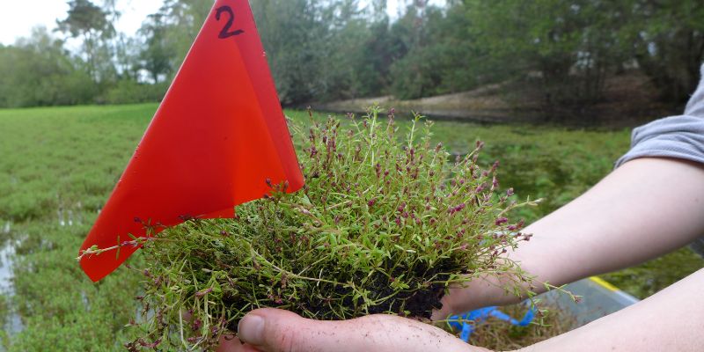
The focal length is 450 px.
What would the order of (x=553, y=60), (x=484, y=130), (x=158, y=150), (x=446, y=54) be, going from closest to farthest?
(x=158, y=150) < (x=484, y=130) < (x=553, y=60) < (x=446, y=54)

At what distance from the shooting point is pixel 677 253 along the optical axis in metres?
2.50

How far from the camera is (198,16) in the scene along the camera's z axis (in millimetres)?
9688

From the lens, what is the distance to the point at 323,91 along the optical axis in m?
15.7

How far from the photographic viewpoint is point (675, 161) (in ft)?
3.77

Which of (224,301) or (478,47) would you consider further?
(478,47)

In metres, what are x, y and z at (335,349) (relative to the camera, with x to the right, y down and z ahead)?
(-0.02, 0.25, 0.65)

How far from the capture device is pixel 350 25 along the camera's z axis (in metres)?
16.4

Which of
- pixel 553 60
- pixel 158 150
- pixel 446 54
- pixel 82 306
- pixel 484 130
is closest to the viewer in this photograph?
pixel 158 150

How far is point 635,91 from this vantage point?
47.2 feet

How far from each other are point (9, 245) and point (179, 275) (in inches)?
104

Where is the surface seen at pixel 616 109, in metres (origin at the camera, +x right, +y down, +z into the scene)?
(7.69, -1.93, 13.13)

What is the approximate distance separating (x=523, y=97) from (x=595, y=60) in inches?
98.5

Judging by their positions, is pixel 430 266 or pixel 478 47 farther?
pixel 478 47

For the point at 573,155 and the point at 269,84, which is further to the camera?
the point at 573,155

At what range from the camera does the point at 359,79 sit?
16875mm

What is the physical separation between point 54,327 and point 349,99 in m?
14.9

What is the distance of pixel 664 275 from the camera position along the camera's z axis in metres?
2.22

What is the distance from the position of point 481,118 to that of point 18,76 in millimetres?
16057

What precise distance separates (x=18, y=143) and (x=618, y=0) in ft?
37.5

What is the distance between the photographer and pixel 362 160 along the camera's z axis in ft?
2.84

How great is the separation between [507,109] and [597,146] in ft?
26.6

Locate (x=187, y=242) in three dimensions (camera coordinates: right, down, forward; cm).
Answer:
(-26, 10, 71)
